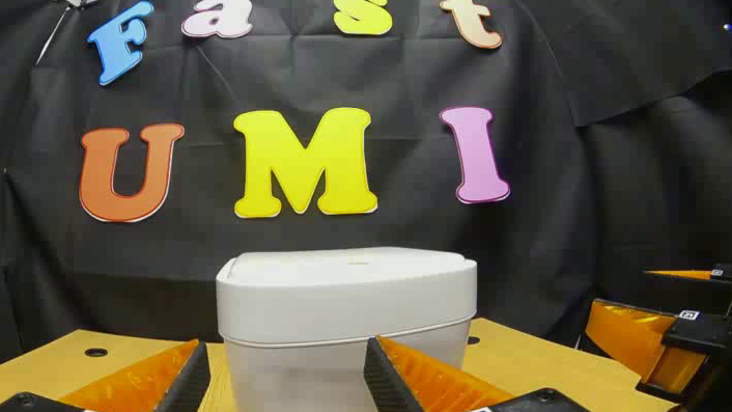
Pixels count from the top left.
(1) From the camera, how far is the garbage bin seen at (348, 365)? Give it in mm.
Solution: Looks like 180 mm.
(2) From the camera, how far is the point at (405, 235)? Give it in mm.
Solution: Looks like 812 mm.
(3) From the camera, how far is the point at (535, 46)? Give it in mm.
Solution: Looks like 891 mm.
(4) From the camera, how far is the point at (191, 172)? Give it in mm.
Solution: Looks like 700 mm.
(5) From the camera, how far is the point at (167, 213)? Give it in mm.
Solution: Looks like 665 mm.
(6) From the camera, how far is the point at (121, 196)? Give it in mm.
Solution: Looks like 639 mm.
